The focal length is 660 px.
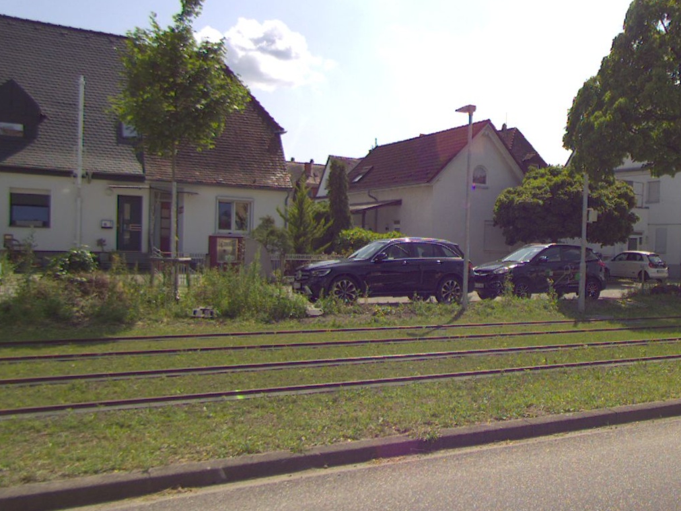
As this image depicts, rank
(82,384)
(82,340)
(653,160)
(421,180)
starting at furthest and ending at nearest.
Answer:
1. (421,180)
2. (653,160)
3. (82,340)
4. (82,384)

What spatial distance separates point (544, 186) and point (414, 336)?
19.8 metres

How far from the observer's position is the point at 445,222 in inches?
1284

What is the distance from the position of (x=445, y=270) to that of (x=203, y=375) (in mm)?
9438

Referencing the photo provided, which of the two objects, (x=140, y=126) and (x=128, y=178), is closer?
(x=140, y=126)

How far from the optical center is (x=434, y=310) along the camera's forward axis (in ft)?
48.9

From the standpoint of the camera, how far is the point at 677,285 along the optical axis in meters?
20.1

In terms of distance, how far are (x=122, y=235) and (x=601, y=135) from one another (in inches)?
719

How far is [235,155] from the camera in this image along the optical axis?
96.6 ft

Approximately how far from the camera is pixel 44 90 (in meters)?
28.0

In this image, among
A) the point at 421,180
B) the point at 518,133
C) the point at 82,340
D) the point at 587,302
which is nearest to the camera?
the point at 82,340

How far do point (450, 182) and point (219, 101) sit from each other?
20322 mm

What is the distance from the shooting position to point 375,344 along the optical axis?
10.8 m

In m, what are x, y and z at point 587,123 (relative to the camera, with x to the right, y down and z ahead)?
(7.63, -3.95, 19.61)

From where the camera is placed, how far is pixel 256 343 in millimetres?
10926

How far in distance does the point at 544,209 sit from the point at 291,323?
18829mm

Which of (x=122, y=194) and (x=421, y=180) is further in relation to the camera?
(x=421, y=180)

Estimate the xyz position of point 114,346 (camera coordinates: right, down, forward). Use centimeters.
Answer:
(-336, 133, 1080)

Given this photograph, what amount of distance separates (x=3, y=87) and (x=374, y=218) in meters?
18.3

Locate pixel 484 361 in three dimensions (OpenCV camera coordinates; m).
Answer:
(2.06, 1.45, 9.26)

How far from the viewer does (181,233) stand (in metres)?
27.9

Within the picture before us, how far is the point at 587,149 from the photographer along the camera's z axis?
19.0 meters
